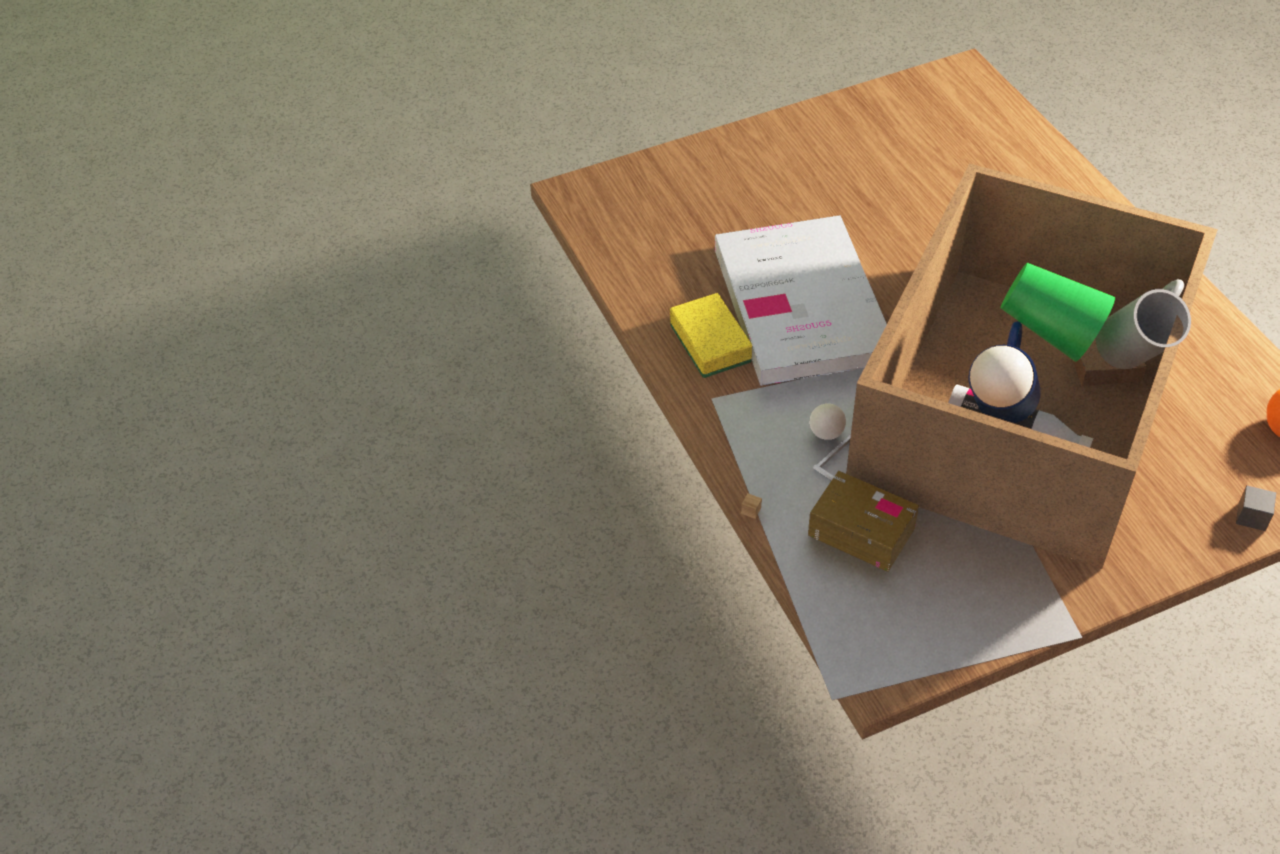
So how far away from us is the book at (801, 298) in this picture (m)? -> 1.91
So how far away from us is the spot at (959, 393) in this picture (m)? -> 1.76
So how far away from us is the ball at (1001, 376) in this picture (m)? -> 1.63
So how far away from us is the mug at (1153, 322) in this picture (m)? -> 1.73
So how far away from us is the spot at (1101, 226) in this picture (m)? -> 1.82
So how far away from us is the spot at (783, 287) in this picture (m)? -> 1.93
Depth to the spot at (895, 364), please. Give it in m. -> 1.74
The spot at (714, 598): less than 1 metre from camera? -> No.
